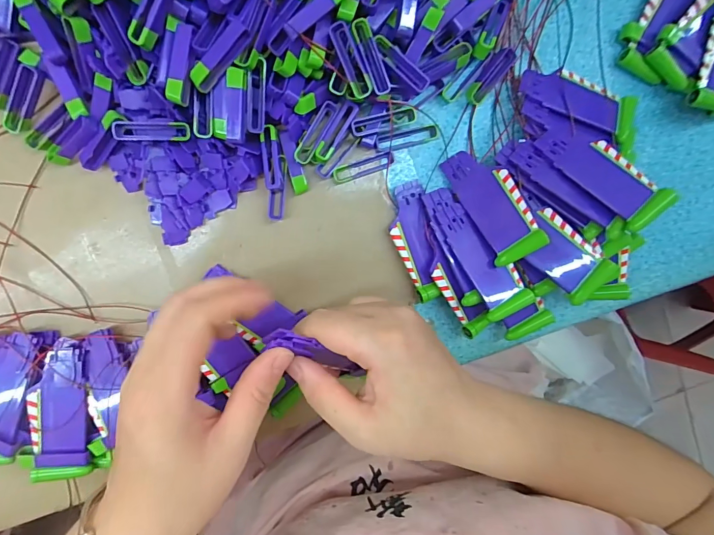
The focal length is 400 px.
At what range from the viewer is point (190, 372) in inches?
7.17

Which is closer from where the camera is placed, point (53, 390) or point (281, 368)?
point (281, 368)

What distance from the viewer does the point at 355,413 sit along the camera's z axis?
203 mm

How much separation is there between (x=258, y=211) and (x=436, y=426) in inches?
7.58

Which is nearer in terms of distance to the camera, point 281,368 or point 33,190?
point 281,368

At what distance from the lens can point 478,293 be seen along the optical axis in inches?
11.78

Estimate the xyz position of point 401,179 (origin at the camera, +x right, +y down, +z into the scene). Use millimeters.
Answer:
(33, -67, 308)

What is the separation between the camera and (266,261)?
0.304 meters

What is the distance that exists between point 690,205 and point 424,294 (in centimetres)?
22.7

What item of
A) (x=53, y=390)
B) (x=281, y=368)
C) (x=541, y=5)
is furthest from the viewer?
(x=541, y=5)

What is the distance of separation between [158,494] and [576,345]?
2.557 ft

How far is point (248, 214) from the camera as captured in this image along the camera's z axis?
11.80 inches

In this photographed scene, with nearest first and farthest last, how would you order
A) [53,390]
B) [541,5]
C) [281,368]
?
1. [281,368]
2. [53,390]
3. [541,5]

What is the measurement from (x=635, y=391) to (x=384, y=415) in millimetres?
734

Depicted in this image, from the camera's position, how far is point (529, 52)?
306mm

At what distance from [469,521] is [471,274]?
0.156 metres

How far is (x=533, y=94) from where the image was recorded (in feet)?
0.985

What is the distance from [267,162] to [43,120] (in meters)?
0.155

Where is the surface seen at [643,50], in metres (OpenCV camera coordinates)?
(0.211, -0.161, 0.309)

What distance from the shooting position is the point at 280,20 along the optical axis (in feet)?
0.823

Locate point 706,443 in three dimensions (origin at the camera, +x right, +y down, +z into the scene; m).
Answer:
(1.086, 0.552, 1.311)

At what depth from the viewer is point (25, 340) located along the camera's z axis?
273mm
